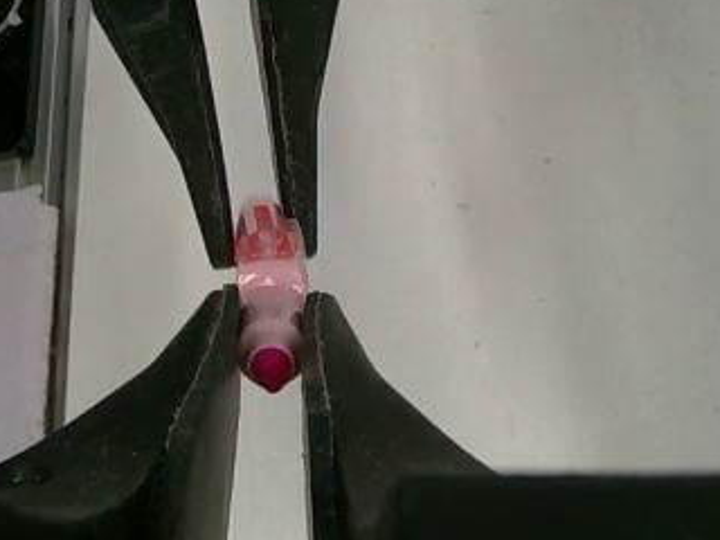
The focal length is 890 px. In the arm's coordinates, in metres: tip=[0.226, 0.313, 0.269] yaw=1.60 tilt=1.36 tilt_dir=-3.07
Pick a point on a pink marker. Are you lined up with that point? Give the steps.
Pink marker: pixel (271, 255)
Spot straight below the gripper: (276, 311)
Offset right in the picture ≈ -0.003 m
Offset up in the picture ≈ 0.013 m
Picture right, in the arm's axes = (cos(yaw), sin(yaw)) = (cos(1.60), sin(1.60)) = (-0.029, 1.000)
Picture up, in the arm's axes = (-sin(yaw), cos(yaw)) = (-1.000, -0.029)
Move = offset right × picture right + offset up × picture up = -0.003 × (-0.029, 1.000) + 0.013 × (-1.000, -0.029) = (-0.013, -0.003) m
New position = tip + move = (0.226, 0.313) + (-0.013, -0.003) = (0.213, 0.310) m
Distance to move = √((-0.013)² + (-0.003)²) = 0.013 m
Lined up (within 0.02 m)? 0.013 < 0.02, so yes
